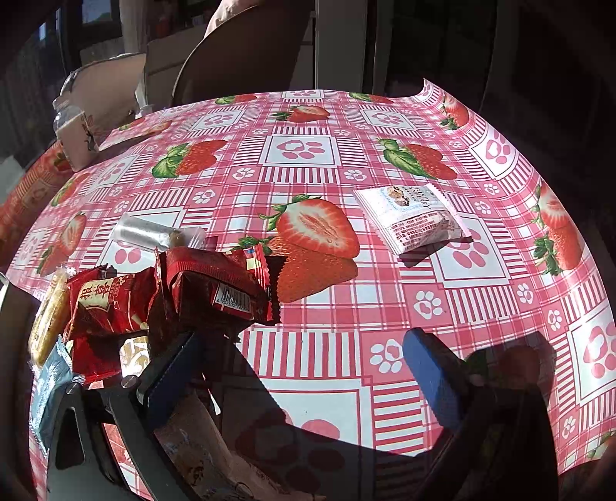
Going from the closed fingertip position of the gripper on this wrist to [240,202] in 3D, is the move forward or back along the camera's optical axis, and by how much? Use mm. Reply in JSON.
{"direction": "forward", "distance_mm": 38}

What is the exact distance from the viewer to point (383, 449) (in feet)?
0.248

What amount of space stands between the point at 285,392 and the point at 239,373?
2.3cm

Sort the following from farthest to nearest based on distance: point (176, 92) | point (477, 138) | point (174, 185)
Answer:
point (176, 92) > point (477, 138) > point (174, 185)

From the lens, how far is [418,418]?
0.273 feet

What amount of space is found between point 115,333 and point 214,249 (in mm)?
82

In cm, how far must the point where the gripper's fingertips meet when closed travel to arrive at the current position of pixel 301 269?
3.1

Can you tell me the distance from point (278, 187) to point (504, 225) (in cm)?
21.4

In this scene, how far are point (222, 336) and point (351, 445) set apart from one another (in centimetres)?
8.0

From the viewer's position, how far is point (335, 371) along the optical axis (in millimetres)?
100

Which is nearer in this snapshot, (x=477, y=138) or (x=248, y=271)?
(x=248, y=271)

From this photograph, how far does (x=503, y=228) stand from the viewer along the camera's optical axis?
0.525 ft

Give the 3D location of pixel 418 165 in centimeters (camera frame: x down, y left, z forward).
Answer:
(-10.1, -12.1, 21.1)

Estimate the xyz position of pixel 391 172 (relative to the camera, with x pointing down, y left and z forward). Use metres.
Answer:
(-0.083, -0.082, 0.197)

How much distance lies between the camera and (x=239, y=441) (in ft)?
0.259

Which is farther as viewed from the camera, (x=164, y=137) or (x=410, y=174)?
(x=164, y=137)

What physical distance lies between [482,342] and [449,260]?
0.197 feet

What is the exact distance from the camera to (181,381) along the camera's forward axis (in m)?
0.076

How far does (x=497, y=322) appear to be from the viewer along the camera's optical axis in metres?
0.109

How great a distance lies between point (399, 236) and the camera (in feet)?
0.455

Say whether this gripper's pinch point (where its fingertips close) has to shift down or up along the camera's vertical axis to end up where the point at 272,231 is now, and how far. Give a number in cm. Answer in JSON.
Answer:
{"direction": "up", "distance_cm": 5.5}

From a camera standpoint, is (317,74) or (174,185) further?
(317,74)

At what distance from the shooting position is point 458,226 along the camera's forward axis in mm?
153

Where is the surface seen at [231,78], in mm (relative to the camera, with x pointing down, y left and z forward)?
(-496, 191, 474)

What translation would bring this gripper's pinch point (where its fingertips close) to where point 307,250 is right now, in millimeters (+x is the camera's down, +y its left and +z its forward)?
(-42, -3, 11)

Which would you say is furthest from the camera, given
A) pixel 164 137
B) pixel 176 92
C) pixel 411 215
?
pixel 176 92

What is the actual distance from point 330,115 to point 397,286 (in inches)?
10.88
